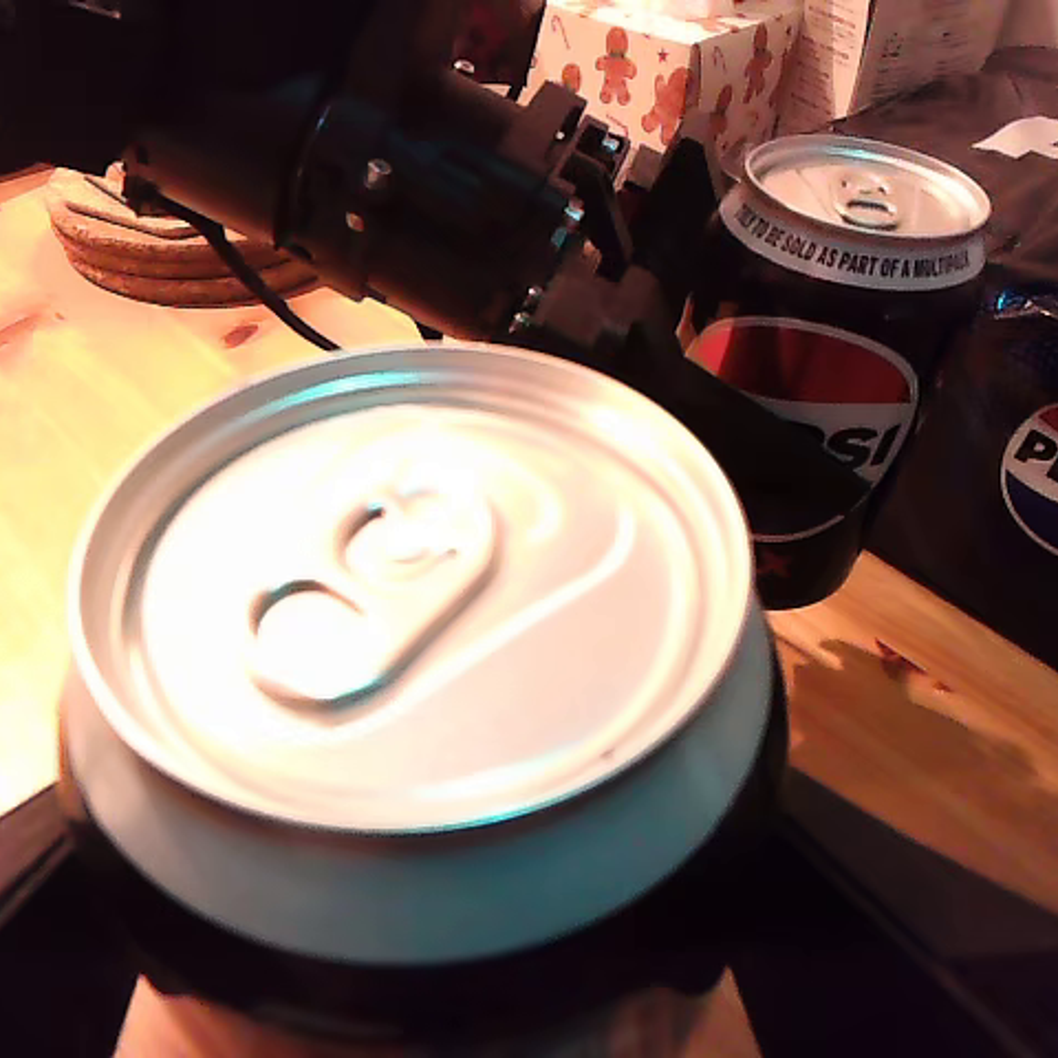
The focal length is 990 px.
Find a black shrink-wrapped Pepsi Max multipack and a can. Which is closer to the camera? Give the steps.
Black shrink-wrapped Pepsi Max multipack: pixel (992, 519), depth ~ 35.5 cm
Can: pixel (832, 303), depth ~ 21.4 cm
Comparison: 21.4 < 35.5
Closer: can
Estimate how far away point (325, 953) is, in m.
0.06
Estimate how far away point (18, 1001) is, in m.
0.09
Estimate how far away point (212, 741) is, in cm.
6.7
